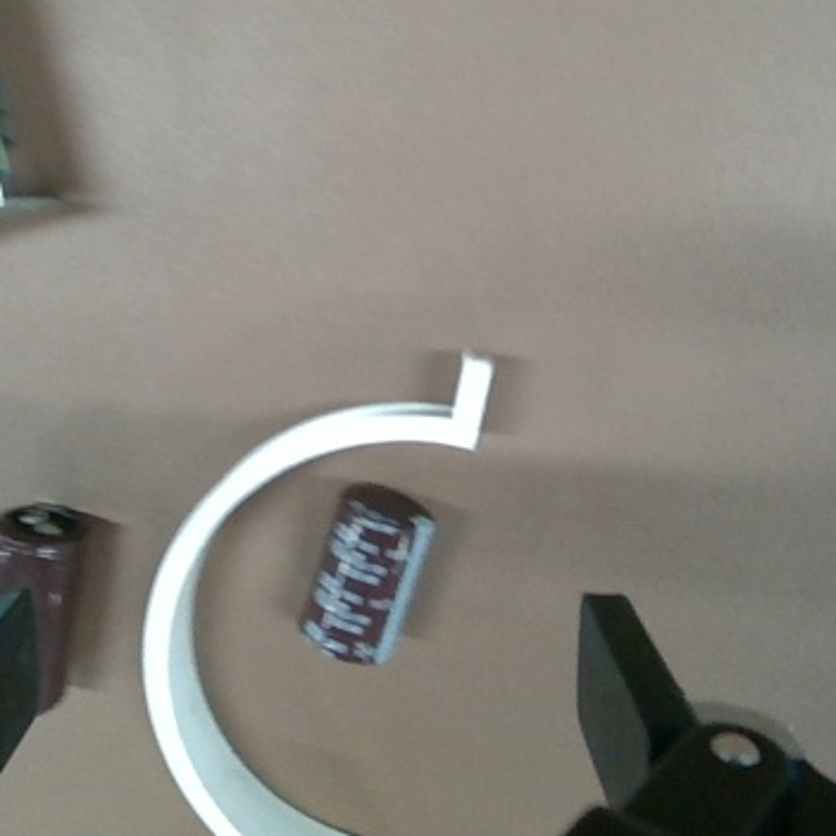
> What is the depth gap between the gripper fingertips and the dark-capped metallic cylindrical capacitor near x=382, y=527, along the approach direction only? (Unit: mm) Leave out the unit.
102
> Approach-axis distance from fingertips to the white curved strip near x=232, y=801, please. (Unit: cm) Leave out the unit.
12.1
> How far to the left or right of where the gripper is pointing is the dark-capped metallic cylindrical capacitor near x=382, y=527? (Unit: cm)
1.5 to the right
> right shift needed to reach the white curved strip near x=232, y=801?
no
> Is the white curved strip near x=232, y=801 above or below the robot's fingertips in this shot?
below
